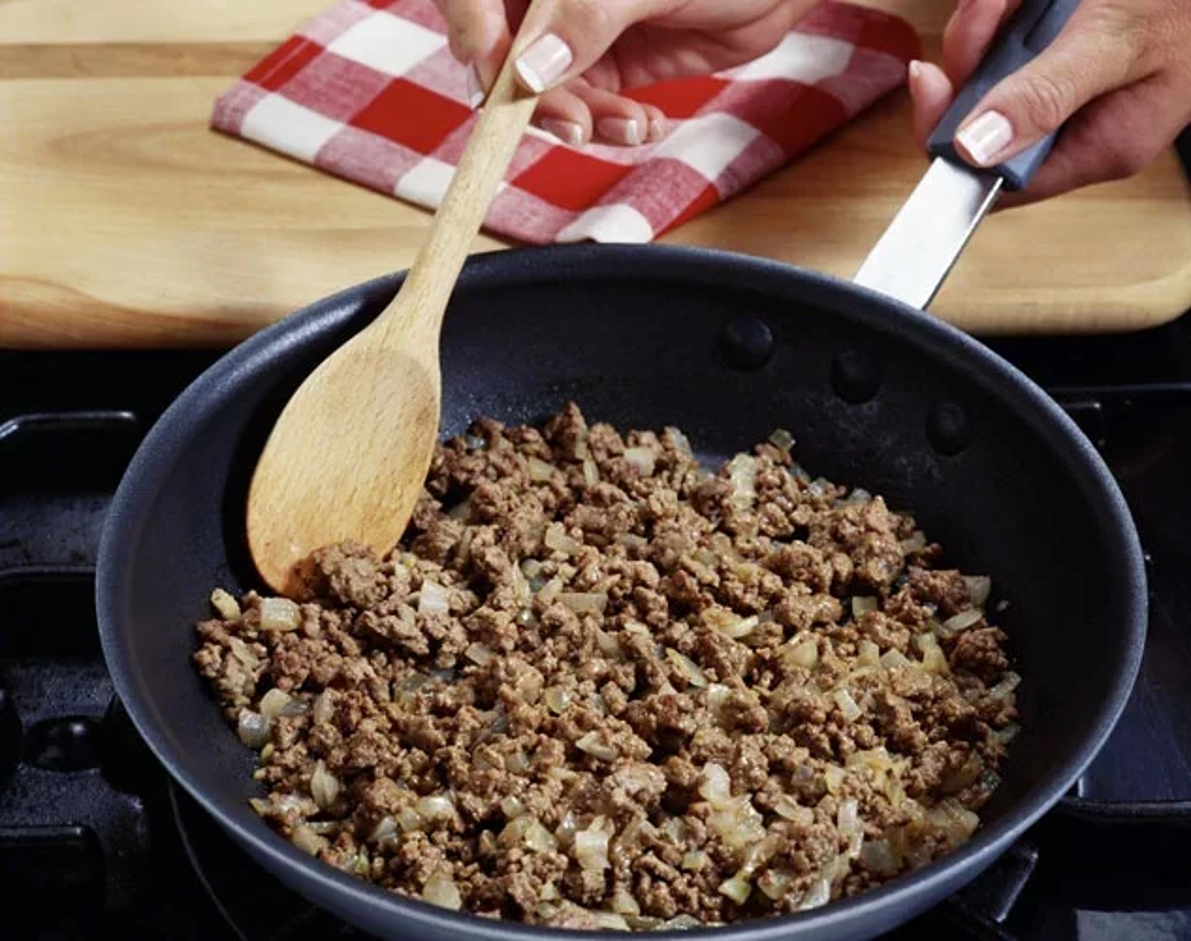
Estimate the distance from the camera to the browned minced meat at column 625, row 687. around 64.8 centimetres
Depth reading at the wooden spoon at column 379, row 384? around 67.9 centimetres
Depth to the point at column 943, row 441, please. around 70.8 centimetres
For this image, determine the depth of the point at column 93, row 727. around 66.3 centimetres
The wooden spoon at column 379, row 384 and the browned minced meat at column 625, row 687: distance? around 11.1 centimetres
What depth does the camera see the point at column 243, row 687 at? around 64.3 centimetres
